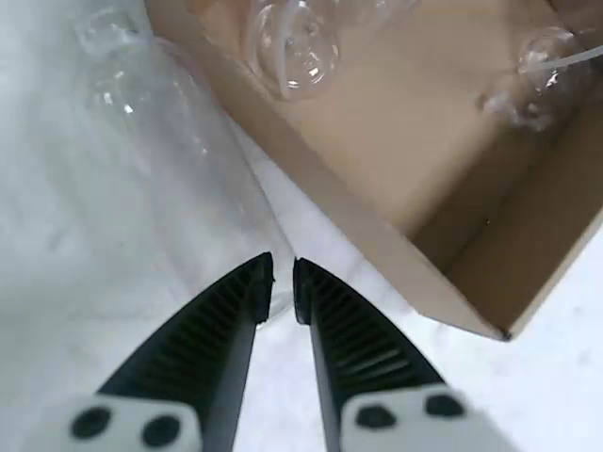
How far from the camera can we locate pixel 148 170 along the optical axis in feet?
0.538

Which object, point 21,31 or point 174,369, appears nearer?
point 174,369

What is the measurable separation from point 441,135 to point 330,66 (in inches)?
2.30

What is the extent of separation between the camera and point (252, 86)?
0.120 m

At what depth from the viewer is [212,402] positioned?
81mm

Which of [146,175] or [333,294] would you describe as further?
[146,175]

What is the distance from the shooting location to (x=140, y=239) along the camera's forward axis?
0.161 metres

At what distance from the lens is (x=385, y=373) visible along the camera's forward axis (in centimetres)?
8.9

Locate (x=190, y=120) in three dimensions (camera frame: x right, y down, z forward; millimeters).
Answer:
(-48, -42, 170)

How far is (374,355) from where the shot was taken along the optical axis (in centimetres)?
9.4

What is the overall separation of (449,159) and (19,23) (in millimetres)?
182

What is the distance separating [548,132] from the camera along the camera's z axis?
8.04 inches

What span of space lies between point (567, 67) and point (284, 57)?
14.1 centimetres

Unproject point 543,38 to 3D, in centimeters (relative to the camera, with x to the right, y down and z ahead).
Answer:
(11.3, -9.1, 20.6)

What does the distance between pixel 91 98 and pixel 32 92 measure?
0.020 metres

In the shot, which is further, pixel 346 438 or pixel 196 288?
pixel 196 288

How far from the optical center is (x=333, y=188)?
0.138m
